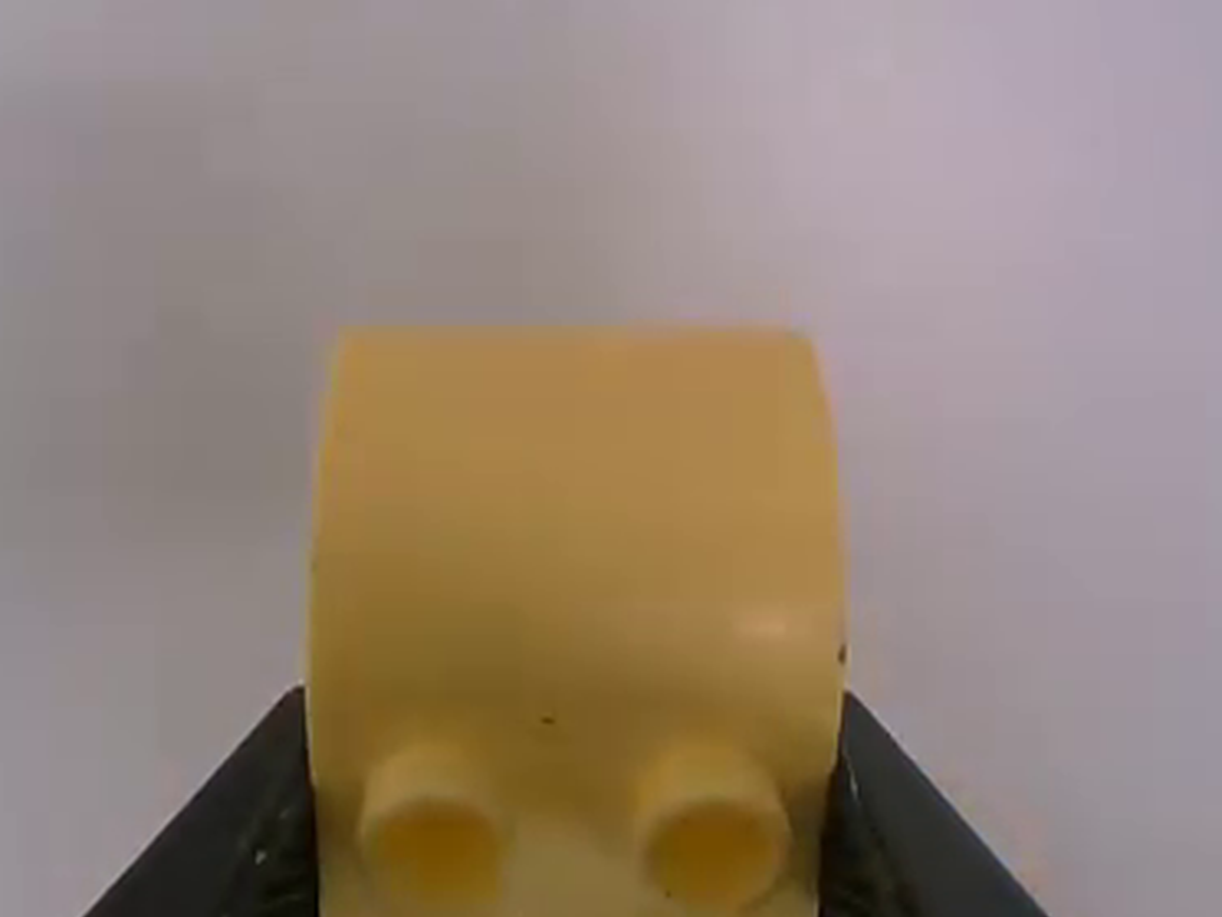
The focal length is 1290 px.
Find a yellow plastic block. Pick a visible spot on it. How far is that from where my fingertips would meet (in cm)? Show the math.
Where the fingertips would meet: pixel (556, 764), depth ≈ 9.5 cm
Yellow plastic block: pixel (576, 557), depth ≈ 7.3 cm
Forward = object depth - fingertip depth = 7.3 - 9.5 = -2.2 cm
Right of the fingertips ≈ 0.1 cm
Down from the fingertips ≈ -2.0 cm
Total distance = √(forward² + right² + down²) = √((-2.2)² + 0.1² + (-2.0)²) = 3.0 cm
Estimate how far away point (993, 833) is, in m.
0.15
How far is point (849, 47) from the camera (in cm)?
13.5
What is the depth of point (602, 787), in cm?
7.4
